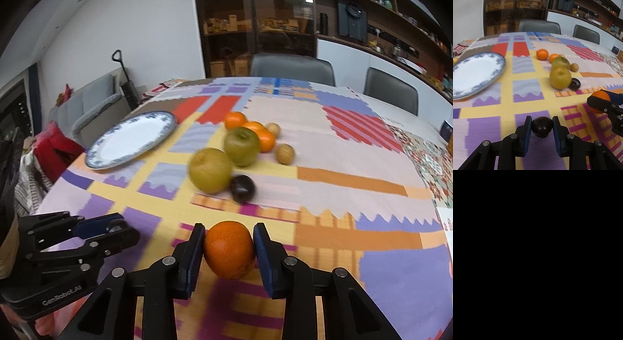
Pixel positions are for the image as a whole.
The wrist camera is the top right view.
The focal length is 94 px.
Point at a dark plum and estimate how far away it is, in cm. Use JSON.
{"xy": [542, 127], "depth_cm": 10.5}
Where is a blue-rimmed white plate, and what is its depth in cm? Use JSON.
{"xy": [473, 75], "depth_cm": 20.0}
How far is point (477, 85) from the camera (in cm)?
17.2
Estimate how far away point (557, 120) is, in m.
0.108
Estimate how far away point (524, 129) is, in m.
0.089
